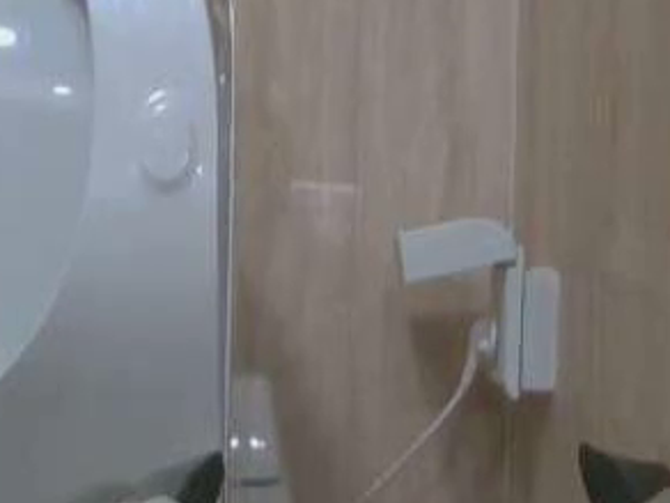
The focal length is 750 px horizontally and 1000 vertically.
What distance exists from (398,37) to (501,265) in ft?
0.656

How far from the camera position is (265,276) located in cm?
76.7

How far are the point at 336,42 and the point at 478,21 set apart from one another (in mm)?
145

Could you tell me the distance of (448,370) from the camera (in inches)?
29.99

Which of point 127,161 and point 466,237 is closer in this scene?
point 127,161

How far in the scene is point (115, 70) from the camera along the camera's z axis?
0.472 metres

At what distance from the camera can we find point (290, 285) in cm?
76.8

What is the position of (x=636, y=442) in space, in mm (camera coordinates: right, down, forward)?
(215, 101, 513)

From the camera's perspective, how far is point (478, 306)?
76.1cm

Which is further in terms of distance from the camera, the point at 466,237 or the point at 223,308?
the point at 466,237

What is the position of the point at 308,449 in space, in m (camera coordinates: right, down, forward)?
(-0.026, 0.152, 0.766)

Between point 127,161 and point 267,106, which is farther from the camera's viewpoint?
point 267,106

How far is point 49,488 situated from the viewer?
464 mm

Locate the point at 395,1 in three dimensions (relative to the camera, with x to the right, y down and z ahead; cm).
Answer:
(6.3, -19.0, 74.6)

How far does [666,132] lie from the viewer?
463mm

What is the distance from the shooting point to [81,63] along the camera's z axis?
55.5 centimetres

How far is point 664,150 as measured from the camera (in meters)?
0.463

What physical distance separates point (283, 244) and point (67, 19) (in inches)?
11.05

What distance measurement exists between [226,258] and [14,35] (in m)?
0.231

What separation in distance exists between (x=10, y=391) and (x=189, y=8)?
208 millimetres

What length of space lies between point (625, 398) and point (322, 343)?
0.330 m
